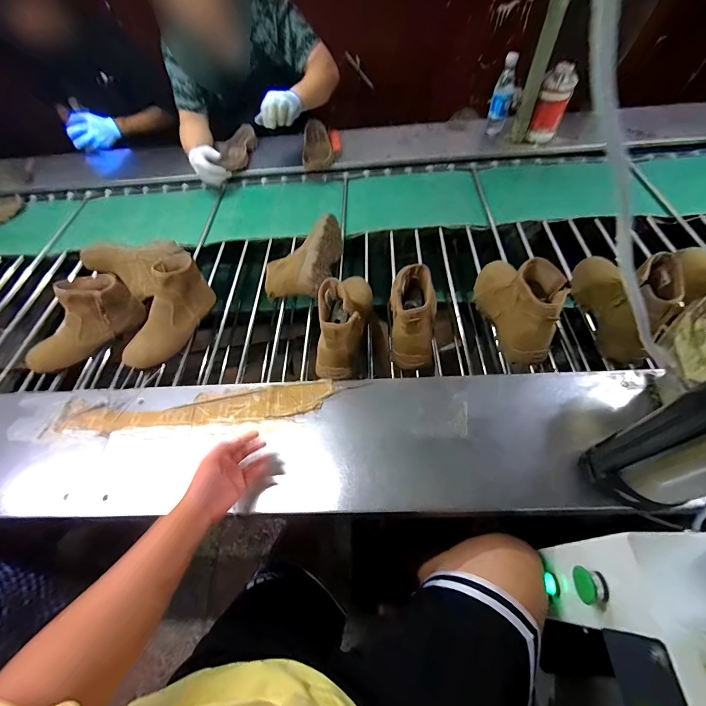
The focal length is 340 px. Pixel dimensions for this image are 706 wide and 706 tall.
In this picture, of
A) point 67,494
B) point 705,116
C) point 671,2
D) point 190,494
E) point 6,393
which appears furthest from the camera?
point 671,2

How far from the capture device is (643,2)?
1005 mm

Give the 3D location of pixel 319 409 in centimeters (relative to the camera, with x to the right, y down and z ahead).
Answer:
(-6.3, 10.6, 63.2)

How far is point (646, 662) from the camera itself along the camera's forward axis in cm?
33.6

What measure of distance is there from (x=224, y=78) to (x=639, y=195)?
1.358 m

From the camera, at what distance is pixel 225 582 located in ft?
3.670

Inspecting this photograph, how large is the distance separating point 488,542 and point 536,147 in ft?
3.779

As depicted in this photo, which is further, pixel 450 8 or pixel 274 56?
pixel 450 8

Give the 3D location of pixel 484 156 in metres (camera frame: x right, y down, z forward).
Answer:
(0.430, -0.646, 1.108)

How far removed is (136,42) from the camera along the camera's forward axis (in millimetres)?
1235

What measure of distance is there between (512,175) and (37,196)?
1.575 metres

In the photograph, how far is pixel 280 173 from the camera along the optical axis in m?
1.142

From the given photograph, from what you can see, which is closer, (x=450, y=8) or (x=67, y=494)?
(x=67, y=494)

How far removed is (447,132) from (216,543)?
1.609 m

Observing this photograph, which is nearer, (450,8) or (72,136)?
(72,136)

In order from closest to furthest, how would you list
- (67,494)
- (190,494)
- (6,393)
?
(190,494)
(67,494)
(6,393)

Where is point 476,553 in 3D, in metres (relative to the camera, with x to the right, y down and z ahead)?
(0.196, 0.320, 0.537)

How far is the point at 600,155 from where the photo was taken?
109.1 cm

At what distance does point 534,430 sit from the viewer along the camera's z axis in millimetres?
593

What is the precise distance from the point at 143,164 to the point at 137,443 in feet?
4.278

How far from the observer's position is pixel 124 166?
1.345 meters

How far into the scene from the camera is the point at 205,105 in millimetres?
1163

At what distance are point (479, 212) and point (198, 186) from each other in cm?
91.6
